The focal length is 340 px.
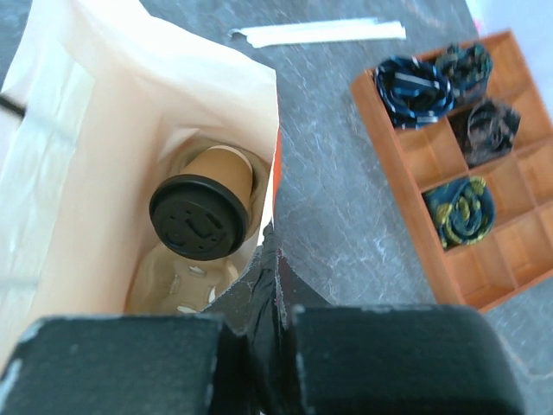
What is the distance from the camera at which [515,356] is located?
18.94 inches

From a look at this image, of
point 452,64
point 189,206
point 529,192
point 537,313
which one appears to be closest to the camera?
point 189,206

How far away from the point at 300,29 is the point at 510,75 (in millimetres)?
333

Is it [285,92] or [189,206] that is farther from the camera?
[285,92]

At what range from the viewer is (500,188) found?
19.74 inches

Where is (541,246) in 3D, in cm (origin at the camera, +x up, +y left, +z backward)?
(-5.5, -38.1, -47.8)

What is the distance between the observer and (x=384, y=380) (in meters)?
0.030

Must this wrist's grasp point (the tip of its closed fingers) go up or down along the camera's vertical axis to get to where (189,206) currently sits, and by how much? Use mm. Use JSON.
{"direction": "up", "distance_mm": 22}

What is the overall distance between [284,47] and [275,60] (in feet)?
0.087

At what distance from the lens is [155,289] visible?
0.333 m

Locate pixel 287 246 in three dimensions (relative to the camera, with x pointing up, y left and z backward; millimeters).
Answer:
(-49, -16, -429)

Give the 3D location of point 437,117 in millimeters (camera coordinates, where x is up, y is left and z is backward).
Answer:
(113, -203, -418)

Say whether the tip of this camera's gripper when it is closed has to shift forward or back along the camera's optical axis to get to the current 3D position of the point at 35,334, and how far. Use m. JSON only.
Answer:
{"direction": "back", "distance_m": 0.115}

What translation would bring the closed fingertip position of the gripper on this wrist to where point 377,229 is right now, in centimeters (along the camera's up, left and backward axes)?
(-0.8, -14.1, -31.1)

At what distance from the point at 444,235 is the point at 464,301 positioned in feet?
0.279

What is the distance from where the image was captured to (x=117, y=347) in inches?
1.28

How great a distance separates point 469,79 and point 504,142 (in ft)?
0.335

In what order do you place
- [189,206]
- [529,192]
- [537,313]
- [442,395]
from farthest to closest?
1. [537,313]
2. [529,192]
3. [189,206]
4. [442,395]

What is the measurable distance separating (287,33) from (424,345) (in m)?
0.507

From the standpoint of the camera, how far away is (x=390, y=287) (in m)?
0.453

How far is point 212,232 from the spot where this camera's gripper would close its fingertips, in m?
0.103

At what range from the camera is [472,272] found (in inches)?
18.87

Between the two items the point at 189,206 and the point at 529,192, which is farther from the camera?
the point at 529,192

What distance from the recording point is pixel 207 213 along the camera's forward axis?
0.757 feet

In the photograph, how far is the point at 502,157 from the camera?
18.43 inches

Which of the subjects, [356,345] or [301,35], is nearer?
[356,345]

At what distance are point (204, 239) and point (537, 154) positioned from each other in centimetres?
54.2
